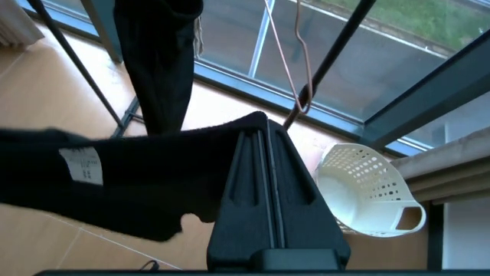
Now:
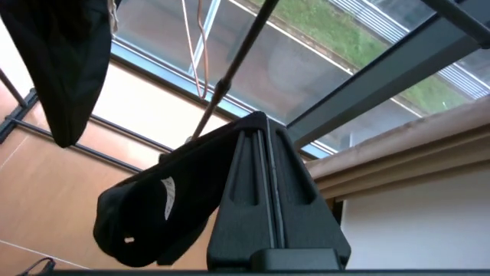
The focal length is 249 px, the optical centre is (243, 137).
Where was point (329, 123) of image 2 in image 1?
[421, 116]
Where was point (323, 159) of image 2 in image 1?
[414, 157]
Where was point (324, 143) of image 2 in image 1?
[413, 139]
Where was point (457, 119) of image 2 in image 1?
out of view
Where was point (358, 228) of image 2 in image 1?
[470, 236]
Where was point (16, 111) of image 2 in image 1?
[117, 130]
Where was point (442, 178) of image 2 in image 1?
out of view
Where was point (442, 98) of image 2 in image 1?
out of view
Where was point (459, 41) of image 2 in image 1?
out of view
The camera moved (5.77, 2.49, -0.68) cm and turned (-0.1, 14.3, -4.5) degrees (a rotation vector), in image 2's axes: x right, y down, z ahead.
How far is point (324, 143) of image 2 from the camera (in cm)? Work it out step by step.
Same point in image 1: (413, 139)
Lens distortion: small
Without the rotation = (413, 139) rotated by (0.1, -14.3, 4.5) degrees = (333, 148)
Parallax in x = 333 - 324 = 9 px, too small to triangulate
Estimated depth: about 163.6 cm
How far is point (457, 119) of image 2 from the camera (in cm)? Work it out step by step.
Same point in image 1: out of view, so can't triangulate
Estimated depth: about 80.1 cm
